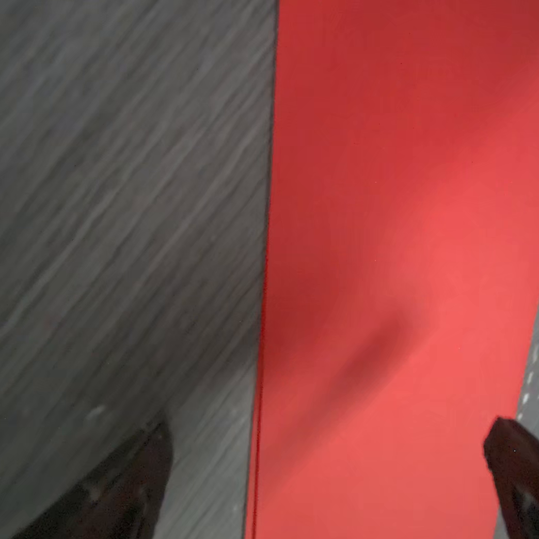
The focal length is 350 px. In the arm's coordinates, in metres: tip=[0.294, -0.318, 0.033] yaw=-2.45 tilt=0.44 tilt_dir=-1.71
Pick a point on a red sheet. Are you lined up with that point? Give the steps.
Red sheet: at (432, 56)
Where the gripper would land: (303, 402)
Error right in the picture ≈ 0.040 m
Error up in the picture ≈ 0.100 m
Picture right, in the arm's axes = (cos(yaw), sin(yaw)) = (cos(-2.45), sin(-2.45)) = (-0.770, -0.638)
Picture up, in the arm's axes = (-sin(yaw), cos(yaw)) = (0.638, -0.770)
Move = error right × picture right + error up × picture up = 0.040 × (-0.770, -0.638) + 0.100 × (0.638, -0.770) = (0.033, -0.103) m
New position = tip + move = (0.294, -0.318) + (0.033, -0.103) = (0.327, -0.421) m
Length of the move = √(0.033² + (-0.103)²) = 0.108 m
Lined up (within 0.02 m)? 0.108 ≥ 0.02, so no
